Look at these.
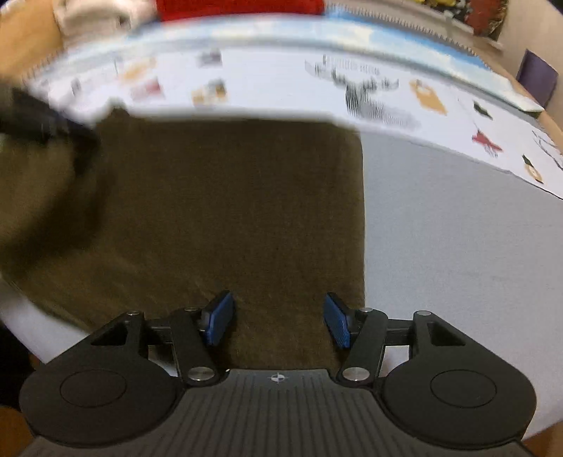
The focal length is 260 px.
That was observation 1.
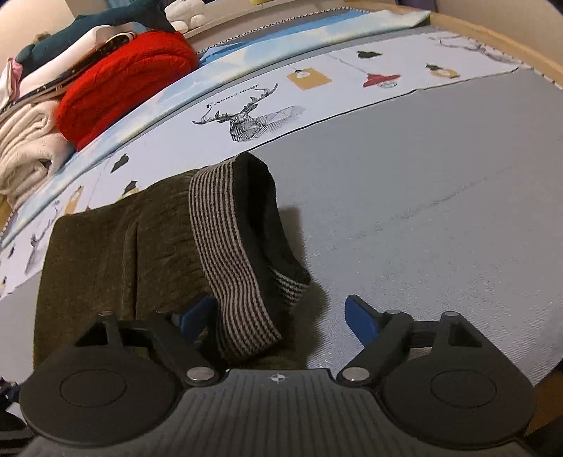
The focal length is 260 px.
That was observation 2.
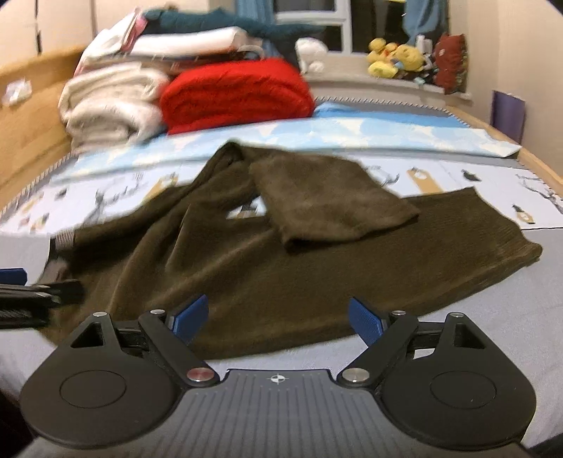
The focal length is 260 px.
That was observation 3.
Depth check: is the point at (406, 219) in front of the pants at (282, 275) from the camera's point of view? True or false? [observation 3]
False
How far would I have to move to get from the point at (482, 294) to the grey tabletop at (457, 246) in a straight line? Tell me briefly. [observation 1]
roughly 5.5 centimetres
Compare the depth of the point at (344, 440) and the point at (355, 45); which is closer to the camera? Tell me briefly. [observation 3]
The point at (344, 440) is in front.
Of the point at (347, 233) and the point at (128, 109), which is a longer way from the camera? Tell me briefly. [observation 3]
That would be the point at (128, 109).
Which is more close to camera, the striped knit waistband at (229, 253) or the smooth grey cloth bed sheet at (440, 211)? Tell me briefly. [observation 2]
Closer: the striped knit waistband
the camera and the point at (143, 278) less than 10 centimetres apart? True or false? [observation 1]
False
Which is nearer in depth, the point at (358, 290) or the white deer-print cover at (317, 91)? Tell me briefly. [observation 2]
Should be the point at (358, 290).
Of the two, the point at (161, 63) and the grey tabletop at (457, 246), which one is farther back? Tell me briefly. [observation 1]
The point at (161, 63), it's more distant.
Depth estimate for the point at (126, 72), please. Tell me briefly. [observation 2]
Close to 62.1 centimetres.
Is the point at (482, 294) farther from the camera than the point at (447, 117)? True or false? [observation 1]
False
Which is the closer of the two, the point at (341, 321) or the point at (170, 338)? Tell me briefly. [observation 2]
It's the point at (170, 338).
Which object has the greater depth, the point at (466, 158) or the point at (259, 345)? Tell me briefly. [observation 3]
It would be the point at (466, 158).
